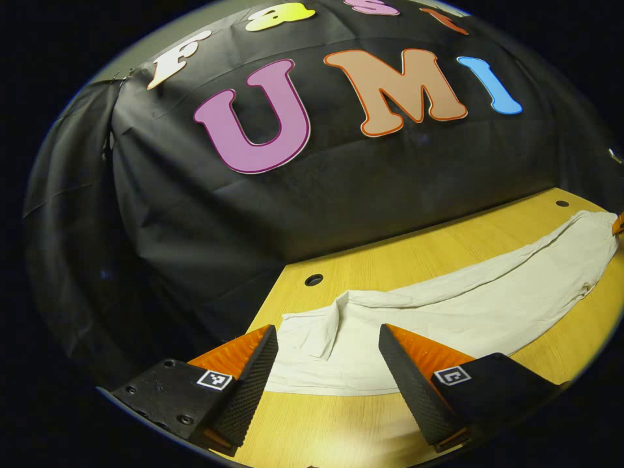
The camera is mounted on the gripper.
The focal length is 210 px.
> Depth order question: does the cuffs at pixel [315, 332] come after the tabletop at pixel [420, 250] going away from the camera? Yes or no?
No
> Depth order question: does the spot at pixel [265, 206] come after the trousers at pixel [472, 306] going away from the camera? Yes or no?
Yes
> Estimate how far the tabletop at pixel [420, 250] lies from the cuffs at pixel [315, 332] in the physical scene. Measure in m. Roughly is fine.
That's roughly 0.34 m.
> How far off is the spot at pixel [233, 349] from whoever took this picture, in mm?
About 98 mm from the camera.
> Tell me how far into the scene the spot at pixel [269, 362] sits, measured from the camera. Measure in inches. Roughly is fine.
Roughly 4 in.
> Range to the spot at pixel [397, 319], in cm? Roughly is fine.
Roughly 28 cm from the viewpoint.
